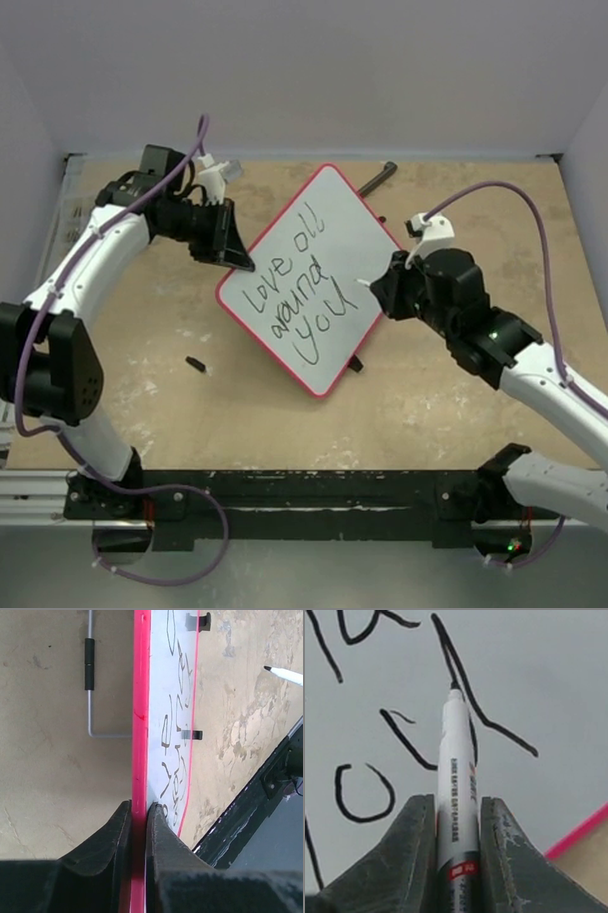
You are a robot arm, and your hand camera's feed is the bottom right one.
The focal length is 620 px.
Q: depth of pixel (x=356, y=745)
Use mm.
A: I'd estimate 283 mm.
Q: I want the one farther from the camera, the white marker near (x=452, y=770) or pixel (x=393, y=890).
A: The white marker near (x=452, y=770), by depth.
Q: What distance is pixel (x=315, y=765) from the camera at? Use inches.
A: It's roughly 11.2 in from the lens.
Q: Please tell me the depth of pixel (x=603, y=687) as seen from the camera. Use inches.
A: Roughly 11.1 in from the viewpoint.
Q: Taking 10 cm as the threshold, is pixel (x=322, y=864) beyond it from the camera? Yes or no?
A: Yes.
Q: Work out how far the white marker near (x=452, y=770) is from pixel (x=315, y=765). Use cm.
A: Close to 14.2 cm.
